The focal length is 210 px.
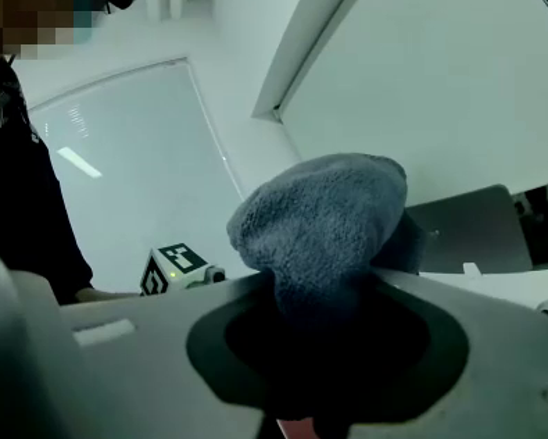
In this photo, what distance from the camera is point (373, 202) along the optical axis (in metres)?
0.091

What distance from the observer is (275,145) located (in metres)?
1.220

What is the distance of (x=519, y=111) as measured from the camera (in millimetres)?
216

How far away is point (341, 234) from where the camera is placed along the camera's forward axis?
0.293ft

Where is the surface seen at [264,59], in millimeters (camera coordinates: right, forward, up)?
(-85, 780, 697)

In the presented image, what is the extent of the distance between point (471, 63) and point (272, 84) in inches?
34.33

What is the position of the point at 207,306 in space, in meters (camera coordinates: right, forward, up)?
(-0.024, 0.077, -0.031)

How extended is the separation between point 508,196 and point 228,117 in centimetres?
130.8

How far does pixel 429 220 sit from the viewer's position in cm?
43.0

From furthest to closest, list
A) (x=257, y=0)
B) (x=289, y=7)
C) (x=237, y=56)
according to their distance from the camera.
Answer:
(x=237, y=56) → (x=257, y=0) → (x=289, y=7)

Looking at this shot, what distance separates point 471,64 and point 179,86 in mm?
1431

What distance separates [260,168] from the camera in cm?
119.6

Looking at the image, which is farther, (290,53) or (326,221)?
(290,53)

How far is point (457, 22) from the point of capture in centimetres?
22.0

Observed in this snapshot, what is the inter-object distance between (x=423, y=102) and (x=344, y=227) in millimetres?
601

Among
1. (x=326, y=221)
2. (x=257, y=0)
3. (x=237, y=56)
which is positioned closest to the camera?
(x=326, y=221)

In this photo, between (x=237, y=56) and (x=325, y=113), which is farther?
(x=237, y=56)

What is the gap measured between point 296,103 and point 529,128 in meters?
0.985

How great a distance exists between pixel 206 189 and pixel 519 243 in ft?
4.081

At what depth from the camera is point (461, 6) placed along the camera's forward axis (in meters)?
0.185

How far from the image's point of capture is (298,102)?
0.947 meters

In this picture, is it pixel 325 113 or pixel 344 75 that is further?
pixel 325 113

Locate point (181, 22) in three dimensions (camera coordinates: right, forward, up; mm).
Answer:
(-777, 1099, 1295)
